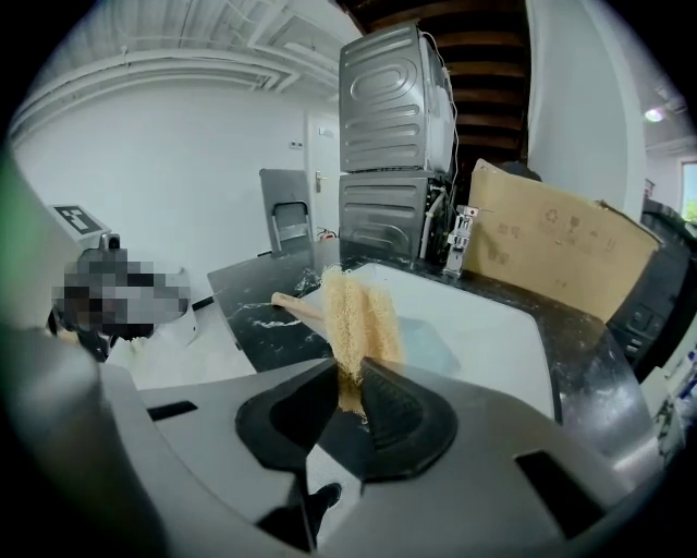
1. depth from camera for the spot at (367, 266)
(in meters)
0.471
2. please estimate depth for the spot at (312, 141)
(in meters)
2.003
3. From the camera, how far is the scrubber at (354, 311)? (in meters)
0.108
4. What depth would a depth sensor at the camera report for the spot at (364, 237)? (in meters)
0.915
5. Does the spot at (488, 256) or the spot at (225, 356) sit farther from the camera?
spot at (225, 356)
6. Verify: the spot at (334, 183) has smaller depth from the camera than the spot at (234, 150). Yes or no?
no
